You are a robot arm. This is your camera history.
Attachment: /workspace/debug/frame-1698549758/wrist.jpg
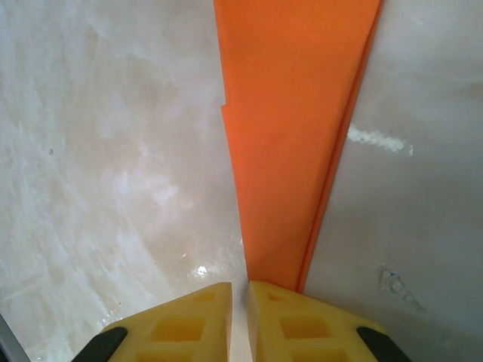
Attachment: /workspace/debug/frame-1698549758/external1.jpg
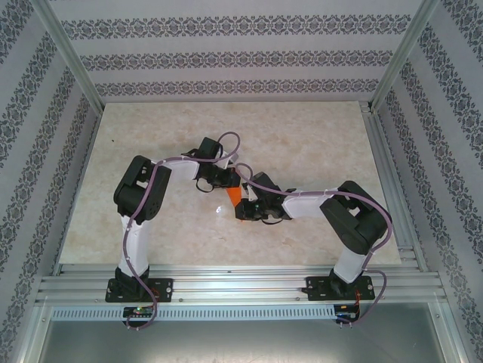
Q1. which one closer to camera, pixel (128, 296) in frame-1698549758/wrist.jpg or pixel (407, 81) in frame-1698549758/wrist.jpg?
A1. pixel (407, 81) in frame-1698549758/wrist.jpg

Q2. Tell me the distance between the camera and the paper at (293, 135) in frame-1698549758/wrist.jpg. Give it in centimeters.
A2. around 7.8 centimetres

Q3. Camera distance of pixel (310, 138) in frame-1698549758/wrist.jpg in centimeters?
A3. around 7.6 centimetres

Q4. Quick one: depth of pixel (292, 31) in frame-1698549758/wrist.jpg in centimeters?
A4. around 7.5 centimetres

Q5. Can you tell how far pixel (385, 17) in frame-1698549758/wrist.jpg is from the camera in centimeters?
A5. around 6.3 centimetres

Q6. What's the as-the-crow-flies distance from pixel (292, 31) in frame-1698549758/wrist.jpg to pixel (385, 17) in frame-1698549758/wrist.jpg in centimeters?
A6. around 2.1 centimetres

